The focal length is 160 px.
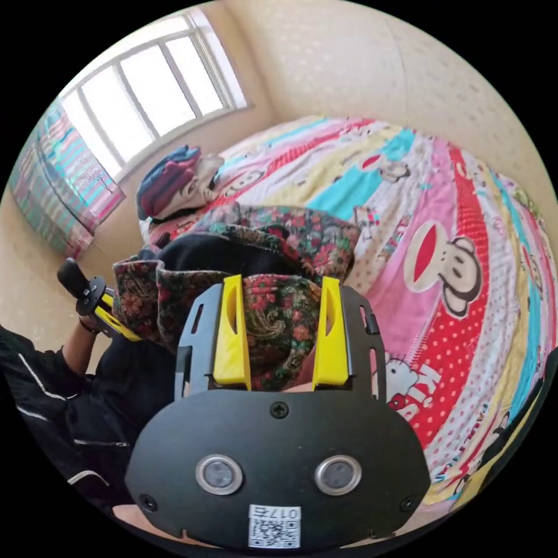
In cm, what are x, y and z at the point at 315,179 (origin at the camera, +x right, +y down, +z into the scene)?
(10.5, -30.3, 40.4)

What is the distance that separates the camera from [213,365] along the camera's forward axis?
0.206 feet

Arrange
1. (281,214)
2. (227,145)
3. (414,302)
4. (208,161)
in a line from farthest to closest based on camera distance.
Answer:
(227,145) → (208,161) → (281,214) → (414,302)

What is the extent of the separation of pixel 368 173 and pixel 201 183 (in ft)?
1.868

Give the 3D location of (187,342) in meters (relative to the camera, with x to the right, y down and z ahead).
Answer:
(-0.045, 0.028, 0.070)

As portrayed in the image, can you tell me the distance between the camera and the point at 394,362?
0.167m

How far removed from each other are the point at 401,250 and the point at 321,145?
0.614m

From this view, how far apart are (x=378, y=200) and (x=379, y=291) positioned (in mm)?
248

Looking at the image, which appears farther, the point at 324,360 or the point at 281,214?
the point at 281,214

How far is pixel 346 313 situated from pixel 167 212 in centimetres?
68.7

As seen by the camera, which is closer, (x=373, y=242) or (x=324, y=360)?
(x=324, y=360)

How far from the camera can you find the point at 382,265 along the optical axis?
25.2cm

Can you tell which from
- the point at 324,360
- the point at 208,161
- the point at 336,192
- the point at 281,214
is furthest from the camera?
the point at 208,161

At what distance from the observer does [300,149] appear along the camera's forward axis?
0.570 metres

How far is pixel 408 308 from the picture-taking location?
0.664 feet

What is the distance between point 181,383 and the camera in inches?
2.16

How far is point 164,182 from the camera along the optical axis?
399 mm

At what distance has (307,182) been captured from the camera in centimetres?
40.8

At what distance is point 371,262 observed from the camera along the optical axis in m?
0.258

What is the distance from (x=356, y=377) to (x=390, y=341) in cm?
17.8

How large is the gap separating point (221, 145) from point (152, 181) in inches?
47.33

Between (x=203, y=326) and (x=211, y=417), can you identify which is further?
(x=203, y=326)

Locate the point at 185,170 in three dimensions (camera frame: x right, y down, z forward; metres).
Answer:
(-0.318, -0.393, 0.417)
